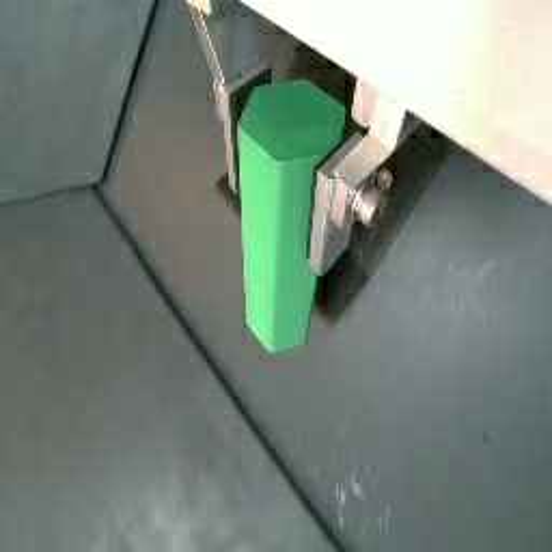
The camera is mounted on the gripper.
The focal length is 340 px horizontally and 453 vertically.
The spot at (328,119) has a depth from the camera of 5.0 in.
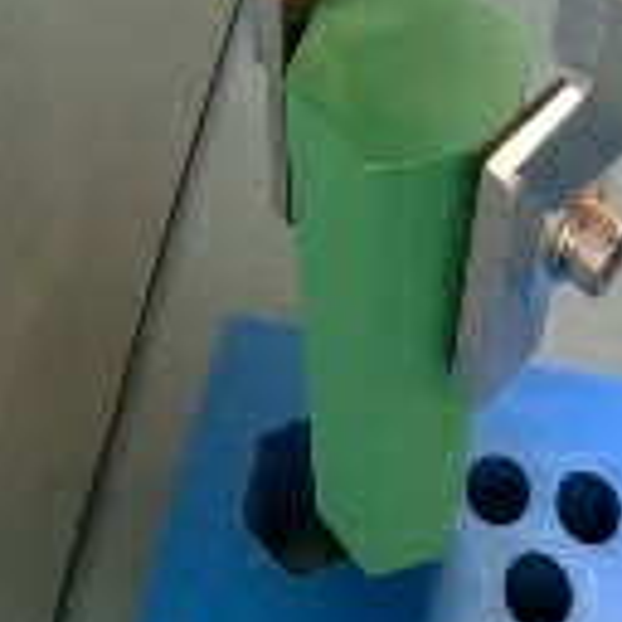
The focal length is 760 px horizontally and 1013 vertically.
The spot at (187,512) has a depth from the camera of 8.9 in.
